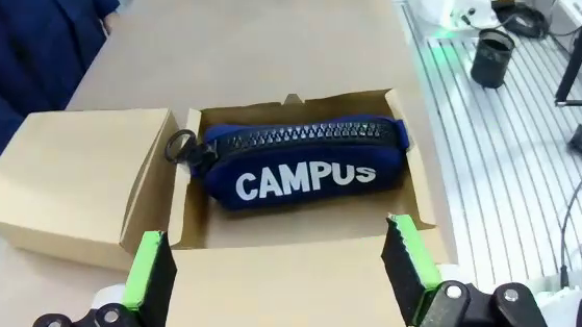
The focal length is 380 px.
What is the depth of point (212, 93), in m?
0.580
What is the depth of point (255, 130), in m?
0.361
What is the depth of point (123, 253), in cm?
34.8
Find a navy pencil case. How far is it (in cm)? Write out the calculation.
Pixel: (305, 165)
Opposite edges: (191, 170), (404, 155)
Span in pixels = sqrt((404 - 191)^2 + (170 - 155)^2) = 214 px
True span ≈ 21.4 cm
Depth = focal length * true span / span in pixels = 380 * 21.4 / 214 = 38.0 cm
